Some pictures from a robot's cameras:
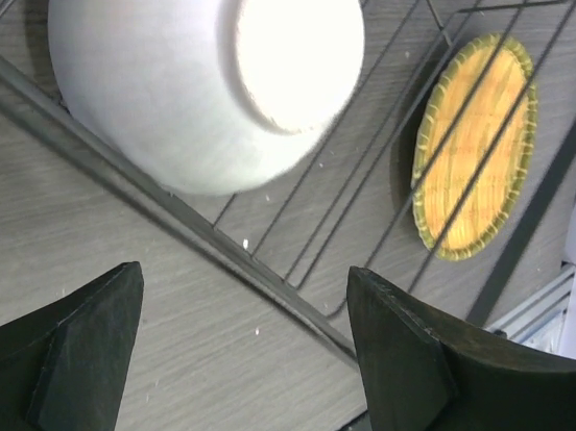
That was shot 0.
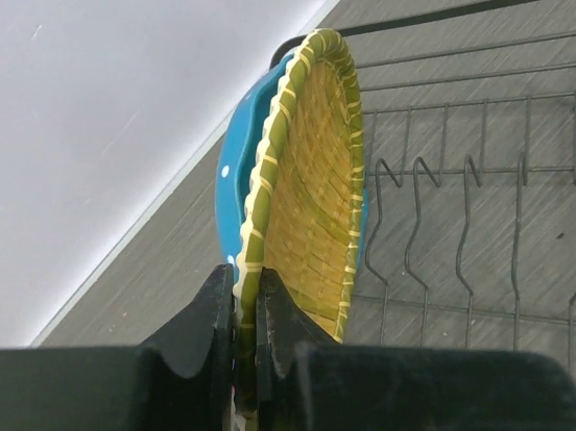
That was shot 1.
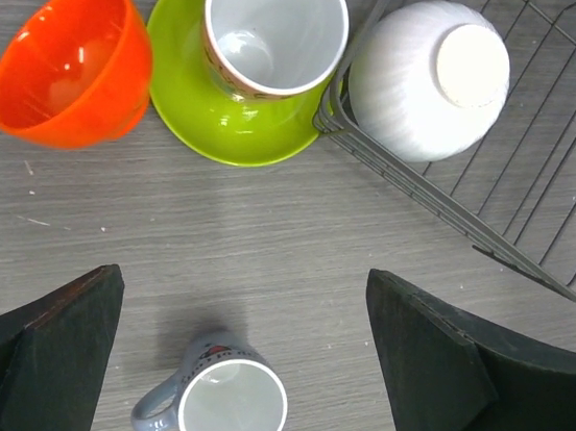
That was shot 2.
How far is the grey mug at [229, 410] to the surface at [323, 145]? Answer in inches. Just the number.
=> 8.5
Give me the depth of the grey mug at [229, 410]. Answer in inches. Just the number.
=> 12.4
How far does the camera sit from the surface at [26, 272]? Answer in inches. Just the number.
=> 12.2
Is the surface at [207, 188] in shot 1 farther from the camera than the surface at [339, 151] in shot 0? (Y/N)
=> Y
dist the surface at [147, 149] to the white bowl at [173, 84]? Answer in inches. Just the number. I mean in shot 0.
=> 1.0
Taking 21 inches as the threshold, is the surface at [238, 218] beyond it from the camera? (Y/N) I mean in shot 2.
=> N
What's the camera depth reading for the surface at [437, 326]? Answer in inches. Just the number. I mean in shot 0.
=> 3.7
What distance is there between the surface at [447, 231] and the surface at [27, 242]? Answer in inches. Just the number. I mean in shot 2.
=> 13.7
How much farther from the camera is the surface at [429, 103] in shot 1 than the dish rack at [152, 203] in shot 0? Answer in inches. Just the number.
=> 8.3
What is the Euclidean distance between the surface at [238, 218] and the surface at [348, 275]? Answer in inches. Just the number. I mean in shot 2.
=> 4.2
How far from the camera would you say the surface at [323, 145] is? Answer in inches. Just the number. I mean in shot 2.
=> 14.7
